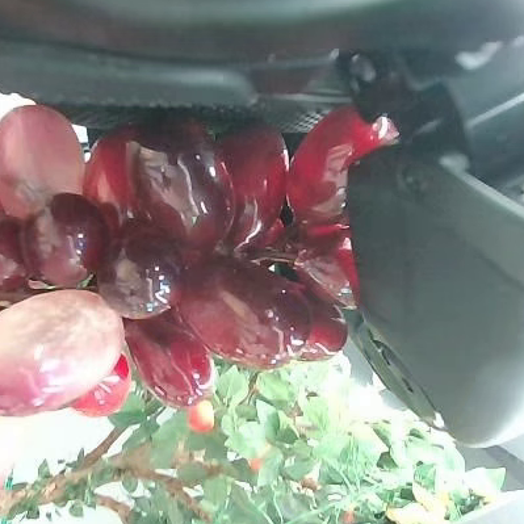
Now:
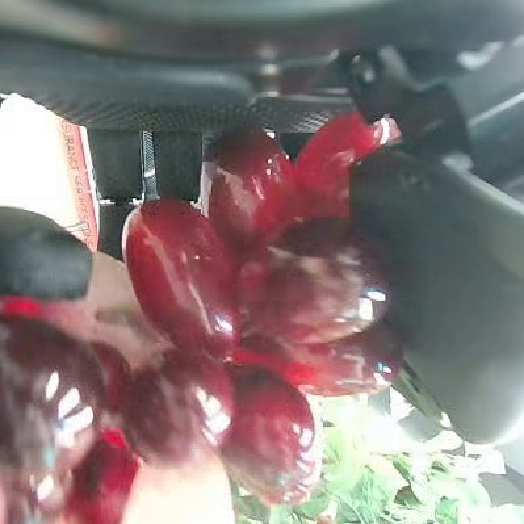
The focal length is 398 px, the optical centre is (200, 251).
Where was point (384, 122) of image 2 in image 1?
on the gripper
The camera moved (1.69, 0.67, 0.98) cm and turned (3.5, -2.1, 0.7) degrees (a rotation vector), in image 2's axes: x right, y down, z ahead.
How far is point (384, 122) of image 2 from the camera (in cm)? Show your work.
Same point in image 1: it moves with the camera, so can't triangulate
Depth by eye ≈ 6.7 cm
